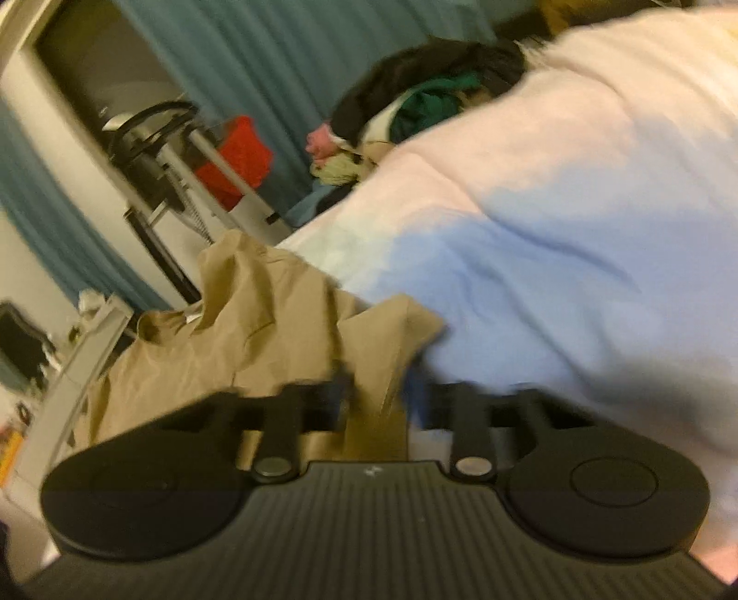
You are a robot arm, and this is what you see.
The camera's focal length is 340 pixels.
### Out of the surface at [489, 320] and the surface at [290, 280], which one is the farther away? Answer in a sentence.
The surface at [290, 280] is the farther one.

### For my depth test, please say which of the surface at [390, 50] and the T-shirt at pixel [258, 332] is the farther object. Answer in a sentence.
I'd go with the surface at [390, 50].

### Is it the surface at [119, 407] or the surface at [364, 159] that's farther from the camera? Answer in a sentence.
That's the surface at [364, 159].

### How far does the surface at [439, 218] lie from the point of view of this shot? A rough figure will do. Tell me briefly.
Close to 23 centimeters.

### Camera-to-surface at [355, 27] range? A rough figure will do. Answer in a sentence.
Its depth is about 100 centimeters.

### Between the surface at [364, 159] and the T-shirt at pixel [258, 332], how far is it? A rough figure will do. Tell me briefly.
About 83 centimeters apart.

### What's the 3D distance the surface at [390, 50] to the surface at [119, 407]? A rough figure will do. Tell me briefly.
Close to 134 centimeters.

